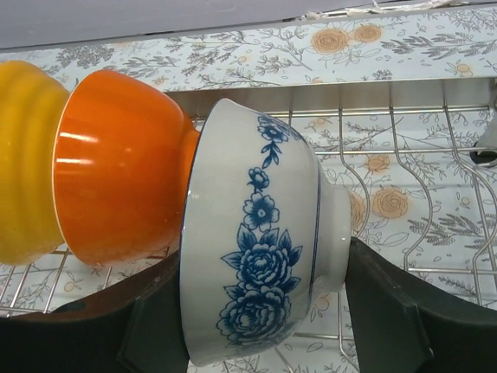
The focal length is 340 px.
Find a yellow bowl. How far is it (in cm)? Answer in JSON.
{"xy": [33, 99], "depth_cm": 17.9}
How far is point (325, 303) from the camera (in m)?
0.242
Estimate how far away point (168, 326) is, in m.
0.098
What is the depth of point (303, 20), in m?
0.405
